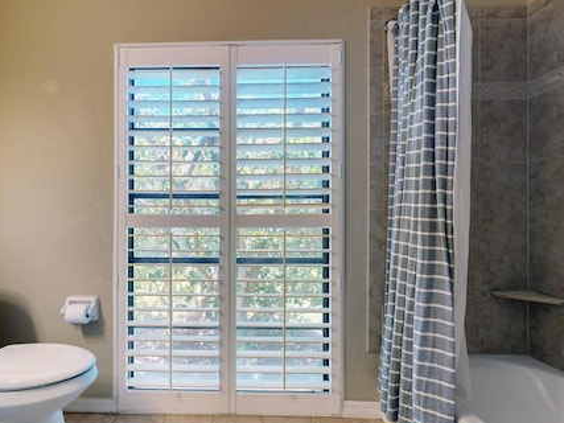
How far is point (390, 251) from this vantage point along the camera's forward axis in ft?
5.63

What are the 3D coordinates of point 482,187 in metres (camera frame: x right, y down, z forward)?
(0.98, -0.12, 1.97)

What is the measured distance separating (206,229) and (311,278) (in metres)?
0.58

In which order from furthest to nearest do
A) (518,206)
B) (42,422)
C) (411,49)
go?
(518,206), (411,49), (42,422)

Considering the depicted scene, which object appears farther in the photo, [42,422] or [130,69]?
[130,69]

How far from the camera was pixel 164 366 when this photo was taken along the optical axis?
1.74m

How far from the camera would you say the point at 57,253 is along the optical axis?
5.68 ft

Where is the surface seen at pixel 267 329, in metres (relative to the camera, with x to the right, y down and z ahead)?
(-0.08, 0.60, 1.80)

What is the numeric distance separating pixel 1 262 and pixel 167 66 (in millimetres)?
1362

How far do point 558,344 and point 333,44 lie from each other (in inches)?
68.9

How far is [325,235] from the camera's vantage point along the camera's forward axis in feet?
6.06

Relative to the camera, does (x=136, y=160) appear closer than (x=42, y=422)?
No

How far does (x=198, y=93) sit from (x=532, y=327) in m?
2.02

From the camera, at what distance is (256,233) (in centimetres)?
182

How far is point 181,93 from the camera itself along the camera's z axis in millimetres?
1775

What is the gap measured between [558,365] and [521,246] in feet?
1.79

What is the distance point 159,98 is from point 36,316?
133cm

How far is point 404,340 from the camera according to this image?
149 centimetres

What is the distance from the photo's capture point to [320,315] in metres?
1.87

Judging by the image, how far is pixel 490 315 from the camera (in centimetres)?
198

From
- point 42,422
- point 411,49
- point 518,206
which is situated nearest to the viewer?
point 42,422

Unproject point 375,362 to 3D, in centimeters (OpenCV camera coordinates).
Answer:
(47, 78, 193)
